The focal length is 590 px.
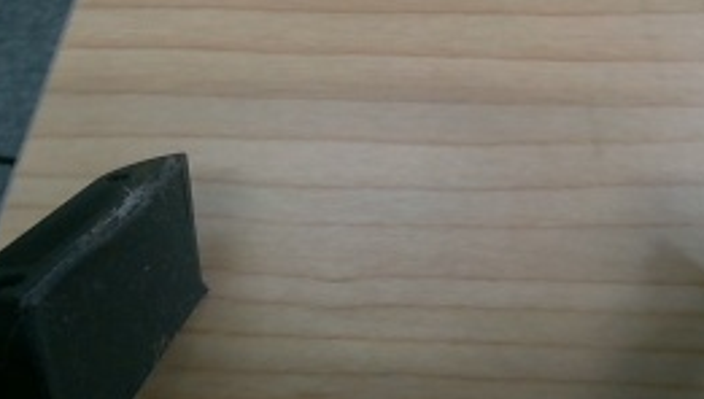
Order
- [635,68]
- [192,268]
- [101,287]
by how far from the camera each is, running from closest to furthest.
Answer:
[101,287], [192,268], [635,68]

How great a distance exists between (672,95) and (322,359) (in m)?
0.083

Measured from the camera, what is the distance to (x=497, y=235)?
0.334 ft

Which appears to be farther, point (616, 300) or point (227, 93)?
point (227, 93)

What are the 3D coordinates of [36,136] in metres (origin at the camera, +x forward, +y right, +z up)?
(0.116, -0.060, 0.012)

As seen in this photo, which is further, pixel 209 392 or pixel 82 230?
pixel 209 392

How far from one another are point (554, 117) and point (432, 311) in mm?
44

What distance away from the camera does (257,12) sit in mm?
124

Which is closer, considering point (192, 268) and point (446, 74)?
point (192, 268)

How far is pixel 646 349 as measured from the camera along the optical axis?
0.304ft

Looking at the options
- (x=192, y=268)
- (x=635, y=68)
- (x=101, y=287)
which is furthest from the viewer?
(x=635, y=68)

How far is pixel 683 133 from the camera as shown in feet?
0.347

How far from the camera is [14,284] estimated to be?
0.063m

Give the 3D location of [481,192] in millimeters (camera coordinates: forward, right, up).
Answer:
(105, 24, 1)

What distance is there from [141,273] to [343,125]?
0.162ft

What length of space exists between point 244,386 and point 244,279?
0.017 m

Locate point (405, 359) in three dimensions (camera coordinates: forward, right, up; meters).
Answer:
(0.096, 0.009, -0.026)

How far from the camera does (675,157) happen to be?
0.342ft

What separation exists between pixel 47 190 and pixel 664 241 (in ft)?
0.366

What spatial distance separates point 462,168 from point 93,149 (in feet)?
0.228

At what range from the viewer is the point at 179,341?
100 millimetres

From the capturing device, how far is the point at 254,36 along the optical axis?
4.78 inches

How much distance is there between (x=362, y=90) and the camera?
0.377ft
